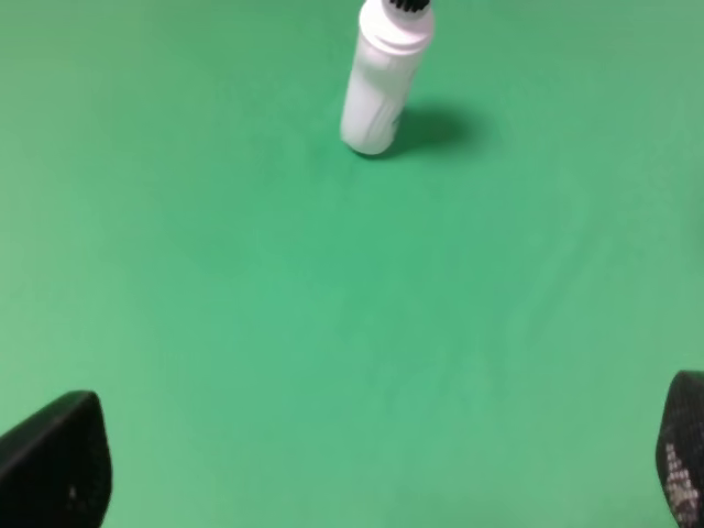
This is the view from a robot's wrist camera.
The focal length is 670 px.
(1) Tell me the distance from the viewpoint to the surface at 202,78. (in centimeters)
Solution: 47.4 cm
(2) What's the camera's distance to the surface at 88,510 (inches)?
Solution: 4.0 in
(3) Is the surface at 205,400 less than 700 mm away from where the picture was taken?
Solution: yes
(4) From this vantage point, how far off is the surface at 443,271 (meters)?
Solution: 0.440 m
